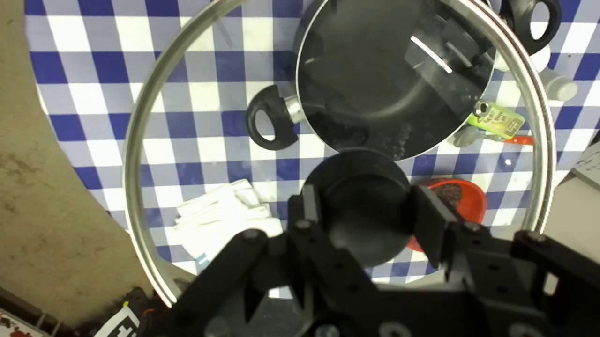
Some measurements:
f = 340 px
Seen from the camera, the point at 198,200 lies at a depth of sixty centimetres.
Looking at the point at 240,101 and the point at 197,223, what sits nearer the lens is the point at 240,101.
Seen from the camera, the point at 392,223 lies at a depth of sixteen centimetres.
Along the optical axis, the point at 101,62 is offset behind the point at 184,311 by thirty-nine centimetres.
The estimated depth of the point at 445,241 from the camera is thirteen centimetres.
